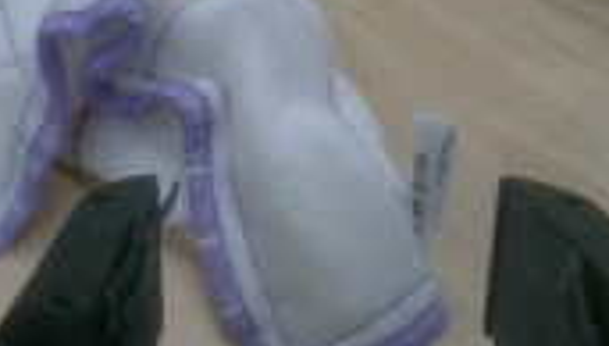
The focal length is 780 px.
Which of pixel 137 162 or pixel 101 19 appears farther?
pixel 137 162

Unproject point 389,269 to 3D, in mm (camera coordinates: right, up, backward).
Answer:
(16, -18, -150)

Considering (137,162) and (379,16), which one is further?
(379,16)

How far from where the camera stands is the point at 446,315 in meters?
0.154

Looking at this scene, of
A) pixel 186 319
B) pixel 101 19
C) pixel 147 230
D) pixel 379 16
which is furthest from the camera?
pixel 379 16

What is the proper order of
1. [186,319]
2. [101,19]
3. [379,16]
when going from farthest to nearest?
1. [379,16]
2. [186,319]
3. [101,19]

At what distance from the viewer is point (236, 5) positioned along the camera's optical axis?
0.487 ft

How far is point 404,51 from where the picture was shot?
0.672 ft

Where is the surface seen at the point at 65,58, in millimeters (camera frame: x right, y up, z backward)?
(-46, 22, -145)

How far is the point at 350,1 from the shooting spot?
21.5cm

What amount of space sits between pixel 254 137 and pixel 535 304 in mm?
72

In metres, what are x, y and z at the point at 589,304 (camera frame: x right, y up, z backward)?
(0.029, -0.013, -0.081)

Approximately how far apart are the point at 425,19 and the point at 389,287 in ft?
0.294

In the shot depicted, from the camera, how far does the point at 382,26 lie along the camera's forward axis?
210mm

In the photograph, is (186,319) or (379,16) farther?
(379,16)

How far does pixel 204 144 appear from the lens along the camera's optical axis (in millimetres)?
153

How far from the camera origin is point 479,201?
0.594 feet

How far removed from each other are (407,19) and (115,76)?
0.089 metres

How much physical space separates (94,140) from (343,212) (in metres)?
0.060

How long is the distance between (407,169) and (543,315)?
0.311 feet

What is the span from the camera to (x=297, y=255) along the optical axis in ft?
0.490

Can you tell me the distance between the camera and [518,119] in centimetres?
19.4

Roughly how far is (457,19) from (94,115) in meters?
0.102
